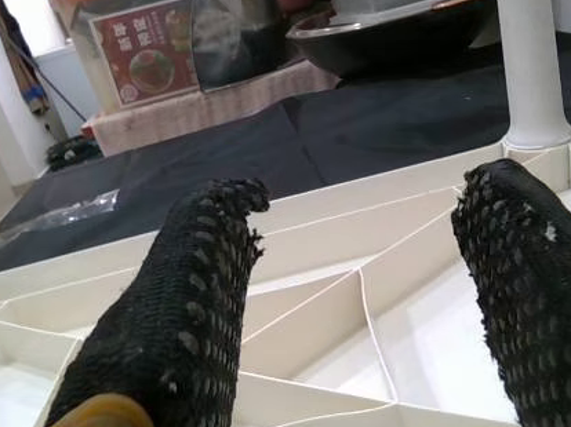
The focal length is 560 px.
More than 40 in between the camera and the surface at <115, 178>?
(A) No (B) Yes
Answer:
A
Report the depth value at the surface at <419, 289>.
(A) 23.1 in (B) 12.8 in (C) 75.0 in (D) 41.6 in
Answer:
B
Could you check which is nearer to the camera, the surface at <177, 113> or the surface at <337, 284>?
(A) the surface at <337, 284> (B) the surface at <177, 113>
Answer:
A
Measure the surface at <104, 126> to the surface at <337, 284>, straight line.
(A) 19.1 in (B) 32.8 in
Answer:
B
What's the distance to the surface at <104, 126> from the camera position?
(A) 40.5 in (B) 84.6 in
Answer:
A
